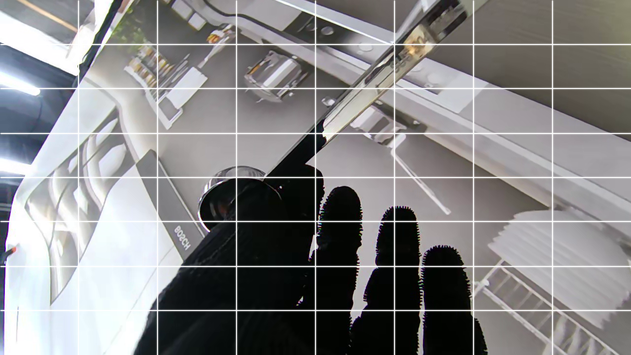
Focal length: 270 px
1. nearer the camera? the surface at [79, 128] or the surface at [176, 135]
the surface at [176, 135]
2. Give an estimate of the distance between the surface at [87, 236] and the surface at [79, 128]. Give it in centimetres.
39.2 cm
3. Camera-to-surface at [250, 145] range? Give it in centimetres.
46.4 cm
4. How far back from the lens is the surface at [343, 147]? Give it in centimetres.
39.5 cm
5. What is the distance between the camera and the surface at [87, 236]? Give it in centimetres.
61.4 cm
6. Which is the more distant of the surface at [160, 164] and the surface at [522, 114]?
the surface at [160, 164]
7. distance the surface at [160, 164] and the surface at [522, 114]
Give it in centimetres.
59.1 cm
